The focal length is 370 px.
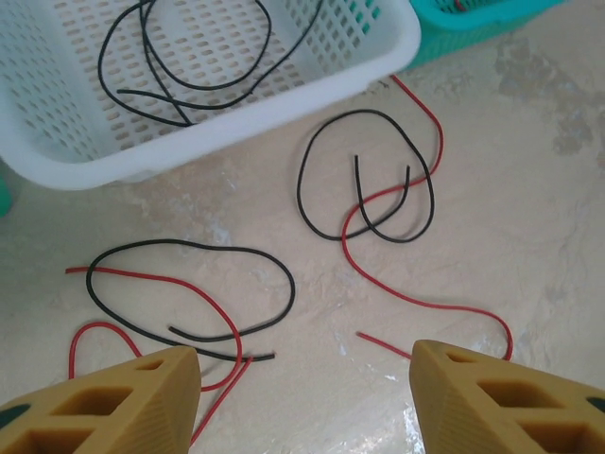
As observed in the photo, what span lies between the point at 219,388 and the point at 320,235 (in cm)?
13.9

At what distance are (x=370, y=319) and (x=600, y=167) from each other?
0.309 metres

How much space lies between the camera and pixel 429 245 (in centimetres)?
32.6

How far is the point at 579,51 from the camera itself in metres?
0.427

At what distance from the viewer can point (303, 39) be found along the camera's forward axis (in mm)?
335

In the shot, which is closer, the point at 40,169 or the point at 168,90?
the point at 40,169

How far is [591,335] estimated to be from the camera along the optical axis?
0.333 m

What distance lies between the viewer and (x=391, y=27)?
25.5 cm

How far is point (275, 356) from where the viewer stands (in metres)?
0.276

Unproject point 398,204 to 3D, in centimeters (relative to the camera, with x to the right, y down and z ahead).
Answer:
(8.8, -1.8, 32.7)

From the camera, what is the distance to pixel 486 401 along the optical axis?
6.3cm

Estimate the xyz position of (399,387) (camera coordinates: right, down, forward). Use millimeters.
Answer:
(79, 128, 289)

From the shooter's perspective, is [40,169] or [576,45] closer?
[40,169]

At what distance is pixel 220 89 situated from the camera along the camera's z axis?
0.320 m

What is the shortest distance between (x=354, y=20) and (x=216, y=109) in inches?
4.99

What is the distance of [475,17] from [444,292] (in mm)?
215

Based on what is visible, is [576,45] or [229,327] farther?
[576,45]

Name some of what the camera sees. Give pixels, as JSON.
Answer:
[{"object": "red cable", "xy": [409, 300]}, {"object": "red strand", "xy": [144, 275]}]
